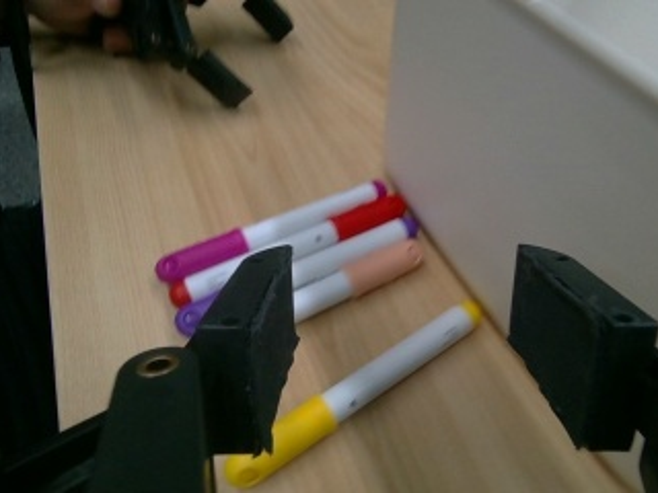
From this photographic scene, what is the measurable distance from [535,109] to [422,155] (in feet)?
0.28

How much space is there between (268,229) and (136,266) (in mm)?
73

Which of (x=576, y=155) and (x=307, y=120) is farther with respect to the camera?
(x=307, y=120)

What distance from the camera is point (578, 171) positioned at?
131 millimetres

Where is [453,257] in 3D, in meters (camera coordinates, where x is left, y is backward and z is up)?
(-0.065, -0.230, -0.006)

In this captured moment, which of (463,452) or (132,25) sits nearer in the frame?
(463,452)

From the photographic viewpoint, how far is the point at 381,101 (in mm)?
335

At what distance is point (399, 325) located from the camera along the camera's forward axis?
0.744ft

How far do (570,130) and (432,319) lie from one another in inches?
4.95

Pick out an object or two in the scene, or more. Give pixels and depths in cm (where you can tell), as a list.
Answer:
- marker group (290, 241)
- yellow marker (362, 391): 19.4 cm

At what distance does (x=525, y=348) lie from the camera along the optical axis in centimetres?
9.0

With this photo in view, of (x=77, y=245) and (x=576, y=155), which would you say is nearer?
(x=576, y=155)

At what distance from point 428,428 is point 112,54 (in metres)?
0.36

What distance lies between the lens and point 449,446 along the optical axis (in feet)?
0.63

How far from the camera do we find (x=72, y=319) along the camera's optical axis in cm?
23.0

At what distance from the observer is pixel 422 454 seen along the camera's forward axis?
19.0 cm

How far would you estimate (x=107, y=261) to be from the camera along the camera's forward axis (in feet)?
0.82

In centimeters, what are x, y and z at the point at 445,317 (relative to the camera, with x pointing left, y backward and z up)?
(-5.7, -21.5, -3.5)
